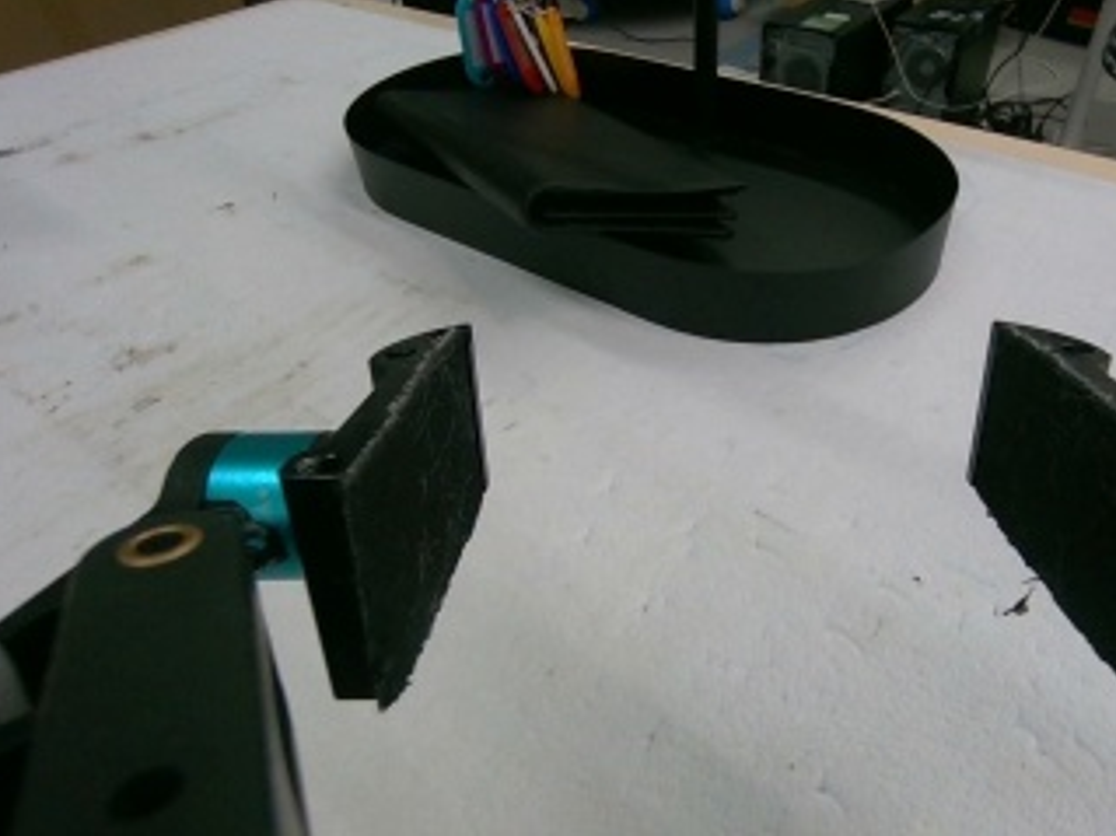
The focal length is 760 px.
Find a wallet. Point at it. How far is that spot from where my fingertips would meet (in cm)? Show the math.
Where the fingertips would meet: at (728, 459), depth ≈ 11.2 cm
Wallet: at (582, 173), depth ≈ 27.5 cm
Ahead = object depth - fingertip depth = 27.5 - 11.2 = 16.3 cm
Right of the fingertips ≈ -4.0 cm
Down from the fingertips ≈ -9.4 cm
Total distance = √(ahead² + right² + down²) = √(16.3² + (-4.0)² + (-9.4)²) = 19.2 cm
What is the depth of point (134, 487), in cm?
22.7
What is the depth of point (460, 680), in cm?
17.9
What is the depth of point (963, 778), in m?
0.16
